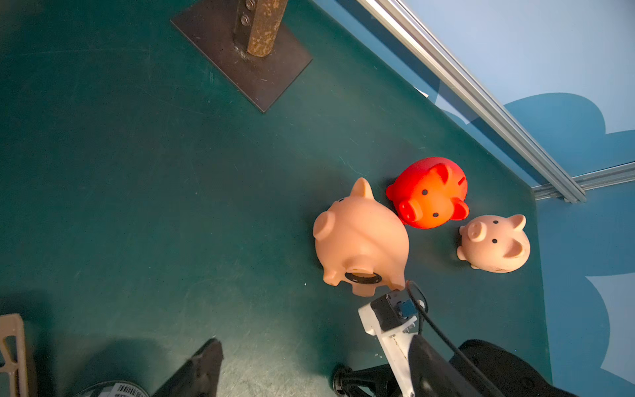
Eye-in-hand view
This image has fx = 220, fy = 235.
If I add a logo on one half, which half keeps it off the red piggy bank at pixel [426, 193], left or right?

left

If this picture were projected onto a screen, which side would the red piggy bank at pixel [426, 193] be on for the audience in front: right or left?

right

